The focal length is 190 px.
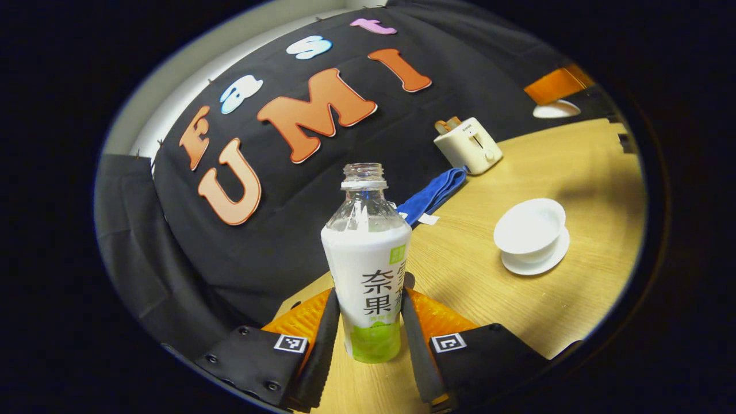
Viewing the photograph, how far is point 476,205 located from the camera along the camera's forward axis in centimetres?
35.1

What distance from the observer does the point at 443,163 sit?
642mm

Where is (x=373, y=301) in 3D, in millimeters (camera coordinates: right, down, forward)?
(4, 65, 104)

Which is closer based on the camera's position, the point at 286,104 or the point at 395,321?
the point at 395,321

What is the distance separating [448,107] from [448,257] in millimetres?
672

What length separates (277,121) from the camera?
530mm

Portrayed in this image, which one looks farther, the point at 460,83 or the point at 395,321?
the point at 460,83

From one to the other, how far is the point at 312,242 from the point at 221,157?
56.6 cm

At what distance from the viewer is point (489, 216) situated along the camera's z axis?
0.286 meters

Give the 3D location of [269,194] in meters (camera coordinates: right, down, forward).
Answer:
(-0.339, -0.062, 0.578)

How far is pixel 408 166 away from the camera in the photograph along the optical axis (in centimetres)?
62.5

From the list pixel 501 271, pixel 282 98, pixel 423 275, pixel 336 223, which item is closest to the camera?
pixel 336 223

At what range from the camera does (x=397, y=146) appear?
602mm

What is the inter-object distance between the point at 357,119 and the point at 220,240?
769 mm

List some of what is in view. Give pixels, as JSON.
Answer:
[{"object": "uncapped water bottle", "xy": [368, 259]}, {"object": "bench", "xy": [517, 310]}]

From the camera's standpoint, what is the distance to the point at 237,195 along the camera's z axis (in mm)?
579

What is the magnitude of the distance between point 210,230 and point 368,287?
0.834 m

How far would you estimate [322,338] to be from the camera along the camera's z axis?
0.073 m
